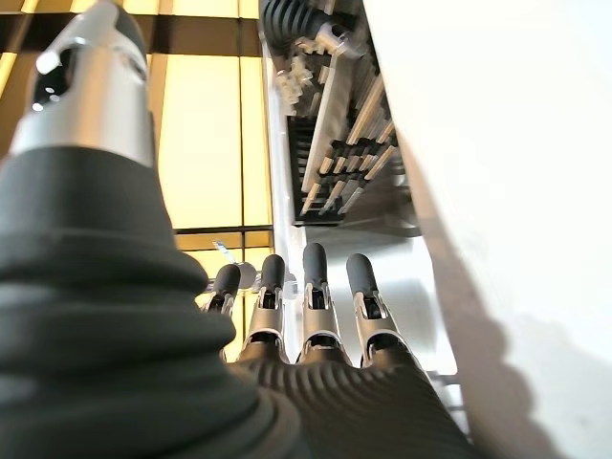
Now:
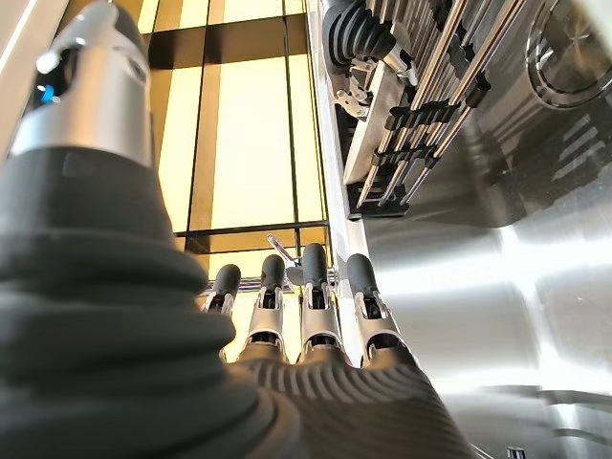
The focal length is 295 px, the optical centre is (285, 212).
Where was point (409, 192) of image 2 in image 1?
[345, 204]
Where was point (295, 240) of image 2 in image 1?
[240, 242]
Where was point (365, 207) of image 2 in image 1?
[308, 215]
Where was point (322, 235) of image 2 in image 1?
[267, 239]
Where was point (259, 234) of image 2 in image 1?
[205, 235]
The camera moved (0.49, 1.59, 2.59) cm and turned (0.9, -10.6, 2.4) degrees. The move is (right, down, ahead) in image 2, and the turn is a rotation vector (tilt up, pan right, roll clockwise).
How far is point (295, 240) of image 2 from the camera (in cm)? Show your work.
Same point in image 1: (240, 242)
Lens distortion: small
Corrected for the turn = (240, 242) rotated by (-0.9, 10.6, -2.4) degrees = (296, 247)
Disparity in y = 247 - 240 = 7 px, too small to triangulate
Estimated depth: about 55.4 cm
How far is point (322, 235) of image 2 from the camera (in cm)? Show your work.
Same point in image 1: (267, 239)
Lens distortion: small
Corrected for the turn = (267, 239) rotated by (-0.9, 10.6, -2.4) degrees = (323, 243)
Disparity in y = 243 - 235 = 8 px, too small to triangulate
Estimated depth: about 55.0 cm
